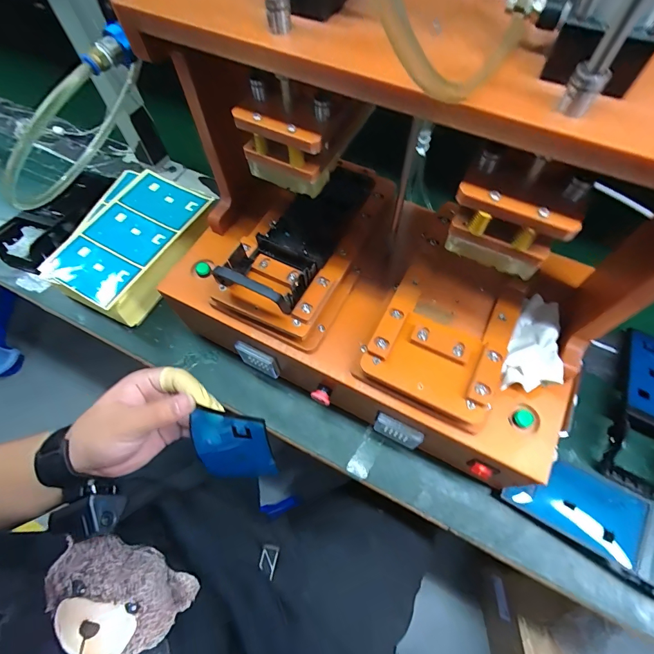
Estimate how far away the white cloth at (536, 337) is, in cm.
37.0
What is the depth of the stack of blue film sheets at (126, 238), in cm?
56.3
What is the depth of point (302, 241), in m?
0.373
